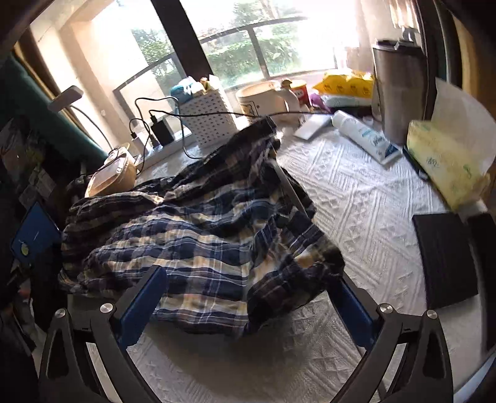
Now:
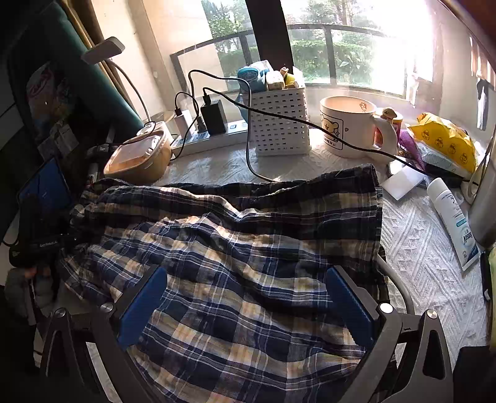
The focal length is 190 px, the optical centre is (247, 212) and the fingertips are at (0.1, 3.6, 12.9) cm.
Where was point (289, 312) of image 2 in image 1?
[234, 231]
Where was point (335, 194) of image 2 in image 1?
[248, 145]
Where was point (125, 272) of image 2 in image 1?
[117, 249]
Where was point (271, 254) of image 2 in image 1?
[217, 202]
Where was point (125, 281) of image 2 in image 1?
[117, 253]
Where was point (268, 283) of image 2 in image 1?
[217, 219]
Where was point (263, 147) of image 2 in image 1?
[202, 141]
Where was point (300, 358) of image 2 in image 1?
[249, 259]
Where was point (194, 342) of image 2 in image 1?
[168, 264]
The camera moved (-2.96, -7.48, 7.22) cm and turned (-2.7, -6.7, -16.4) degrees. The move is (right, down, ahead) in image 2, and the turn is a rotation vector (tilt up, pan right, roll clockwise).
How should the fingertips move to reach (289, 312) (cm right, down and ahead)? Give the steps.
Same point in image 1: (234, 231)
Lens distortion: too large to triangulate
Depth by eye: about 13.9 cm
Right of the camera: about 3.5 cm
Down from the camera: about 8.2 cm
From the fingertips = (right, down, depth) - fingertips = (3.5, 8.2, 13.9) - (0.1, 3.6, 12.9) = (3.4, 4.6, 1.0) cm
If I closed now, would that point be between the fingertips? no
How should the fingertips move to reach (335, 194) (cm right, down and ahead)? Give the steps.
Same point in image 1: (248, 145)
Lens distortion: small
Without the rotation = (248, 145) rotated by (2.7, 6.7, 16.4) degrees = (291, 140)
Shift in y = 140 - 194 = -54 px
Pixels from centre = 140 - 212 = -72 px
Depth = (focal length * move down - pixels from centre * move ahead) / shift = (190 * (-7.48) - (-72) * 7.22) / (-54) = (-1421.2 - (-519.84)) / (-54) = -901.36 / (-54) = 16.7 cm
Right of the camera: about 8.4 cm
Down from the camera: about -1.7 cm
From the fingertips = (right, down, depth) - fingertips = (8.4, -1.7, 16.7) - (0.1, 3.6, 12.9) = (8.3, -5.3, 3.8) cm
If I closed now, would that point be between the fingertips? no
